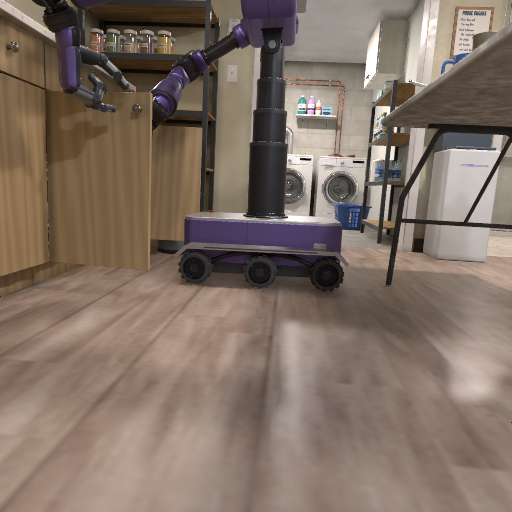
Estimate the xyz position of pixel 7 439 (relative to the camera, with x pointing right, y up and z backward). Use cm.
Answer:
(-39.1, -28.9, -67.3)

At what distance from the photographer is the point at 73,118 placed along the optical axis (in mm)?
1509

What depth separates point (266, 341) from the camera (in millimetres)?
1164

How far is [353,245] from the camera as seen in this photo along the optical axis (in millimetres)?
3352

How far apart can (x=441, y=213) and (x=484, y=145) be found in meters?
0.555

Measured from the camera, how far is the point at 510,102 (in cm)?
135.5

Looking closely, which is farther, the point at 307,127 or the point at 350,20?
the point at 307,127

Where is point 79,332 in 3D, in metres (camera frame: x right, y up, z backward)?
(-0.476, -0.206, -1.153)

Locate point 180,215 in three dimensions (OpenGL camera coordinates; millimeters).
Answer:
(-416, 223, -2355)

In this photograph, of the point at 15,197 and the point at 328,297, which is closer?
the point at 15,197

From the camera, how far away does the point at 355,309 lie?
1530 mm

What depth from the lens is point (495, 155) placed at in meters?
2.699

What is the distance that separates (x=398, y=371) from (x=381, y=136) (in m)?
3.285

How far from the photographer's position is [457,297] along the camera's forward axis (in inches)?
70.88

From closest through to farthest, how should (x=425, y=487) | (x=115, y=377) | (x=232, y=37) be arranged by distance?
(x=425, y=487) → (x=115, y=377) → (x=232, y=37)

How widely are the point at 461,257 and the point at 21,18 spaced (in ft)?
8.731

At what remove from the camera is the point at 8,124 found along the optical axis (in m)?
1.325

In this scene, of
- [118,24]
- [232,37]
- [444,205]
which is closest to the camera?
[232,37]

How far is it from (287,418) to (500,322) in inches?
41.05

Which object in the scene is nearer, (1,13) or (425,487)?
(425,487)

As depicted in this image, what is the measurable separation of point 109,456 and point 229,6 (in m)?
3.118

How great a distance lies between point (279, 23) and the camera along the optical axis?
1719 mm

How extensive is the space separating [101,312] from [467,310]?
1301mm
